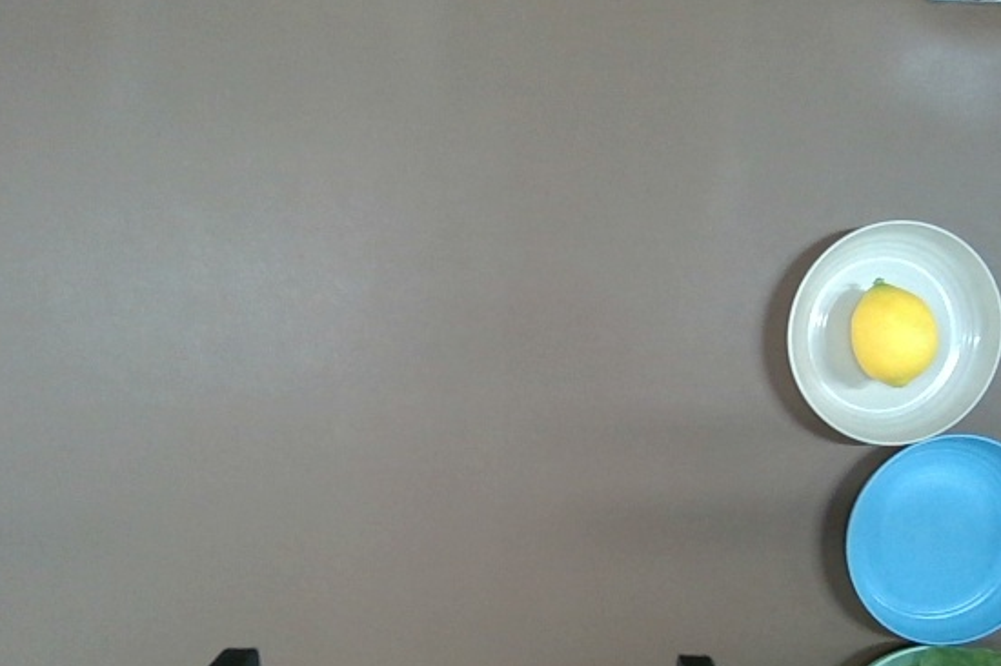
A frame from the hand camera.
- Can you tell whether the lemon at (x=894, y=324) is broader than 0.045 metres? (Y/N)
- Y
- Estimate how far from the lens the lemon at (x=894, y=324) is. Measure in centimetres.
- The lemon at (x=894, y=324) sits about 57.4 centimetres away.
